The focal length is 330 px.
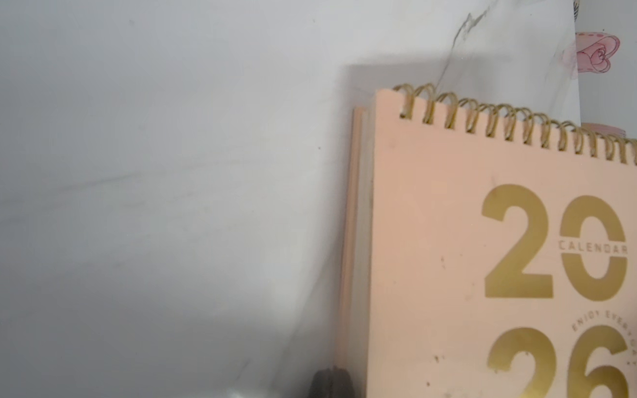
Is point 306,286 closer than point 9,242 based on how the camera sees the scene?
No

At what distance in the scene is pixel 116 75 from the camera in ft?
0.21

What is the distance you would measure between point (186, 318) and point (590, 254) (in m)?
0.13

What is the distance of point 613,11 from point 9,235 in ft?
1.84

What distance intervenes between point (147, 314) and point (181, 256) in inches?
0.48

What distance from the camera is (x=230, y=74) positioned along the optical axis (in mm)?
80

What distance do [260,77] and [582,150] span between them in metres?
0.11

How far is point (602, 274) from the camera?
4.23 inches

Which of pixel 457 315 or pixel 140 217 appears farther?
pixel 457 315

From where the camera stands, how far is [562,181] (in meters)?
0.11

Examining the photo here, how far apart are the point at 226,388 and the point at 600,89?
53.1 centimetres

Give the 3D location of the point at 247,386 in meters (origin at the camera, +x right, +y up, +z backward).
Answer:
(-0.017, -0.044, -0.082)

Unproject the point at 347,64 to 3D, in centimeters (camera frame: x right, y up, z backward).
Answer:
(1.0, 4.1, -10.8)

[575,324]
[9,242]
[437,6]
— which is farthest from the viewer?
[437,6]

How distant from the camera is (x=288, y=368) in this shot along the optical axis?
0.295ft

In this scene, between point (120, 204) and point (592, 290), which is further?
point (592, 290)

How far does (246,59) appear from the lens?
0.08 meters

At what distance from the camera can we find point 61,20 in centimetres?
6.0

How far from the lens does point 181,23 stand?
7.3cm

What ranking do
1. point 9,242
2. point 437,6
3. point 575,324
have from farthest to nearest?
point 437,6
point 575,324
point 9,242

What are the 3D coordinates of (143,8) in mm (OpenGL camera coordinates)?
(-35, 36, -69)

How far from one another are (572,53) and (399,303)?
0.40 metres

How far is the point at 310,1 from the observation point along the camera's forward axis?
9.8 centimetres
